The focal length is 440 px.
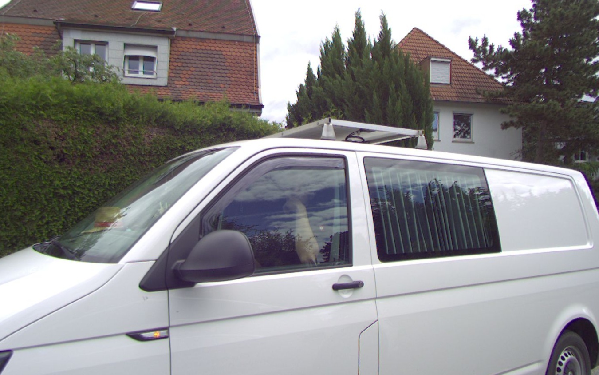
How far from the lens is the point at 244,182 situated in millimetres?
2019

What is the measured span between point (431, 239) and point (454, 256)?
17cm

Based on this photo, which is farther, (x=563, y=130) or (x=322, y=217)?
(x=563, y=130)

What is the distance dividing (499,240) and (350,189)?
1.34m

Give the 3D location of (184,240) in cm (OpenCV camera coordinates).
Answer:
(-46, 20, 171)

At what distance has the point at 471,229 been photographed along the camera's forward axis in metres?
3.03

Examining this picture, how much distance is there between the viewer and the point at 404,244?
2.63 m

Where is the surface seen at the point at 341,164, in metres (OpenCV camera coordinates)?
(0.23, -0.12, 2.45)

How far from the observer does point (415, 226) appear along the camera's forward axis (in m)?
2.74

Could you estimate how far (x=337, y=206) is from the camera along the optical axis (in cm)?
232

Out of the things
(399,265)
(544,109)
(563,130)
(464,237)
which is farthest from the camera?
(563,130)

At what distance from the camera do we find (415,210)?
275 cm

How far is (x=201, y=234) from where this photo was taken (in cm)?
190

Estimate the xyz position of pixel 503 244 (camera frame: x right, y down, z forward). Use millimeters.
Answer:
(1403, 382, 3144)

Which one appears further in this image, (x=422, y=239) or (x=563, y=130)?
(x=563, y=130)

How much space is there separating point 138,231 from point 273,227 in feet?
3.26

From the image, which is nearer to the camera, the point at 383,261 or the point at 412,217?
the point at 383,261

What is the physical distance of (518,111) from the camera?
67.5 ft

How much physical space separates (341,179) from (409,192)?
58cm

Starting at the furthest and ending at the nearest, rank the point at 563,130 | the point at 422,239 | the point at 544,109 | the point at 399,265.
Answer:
the point at 563,130 → the point at 544,109 → the point at 422,239 → the point at 399,265

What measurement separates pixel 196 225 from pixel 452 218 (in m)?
1.80

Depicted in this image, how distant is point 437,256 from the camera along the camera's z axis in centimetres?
271

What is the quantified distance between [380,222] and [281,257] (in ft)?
1.95
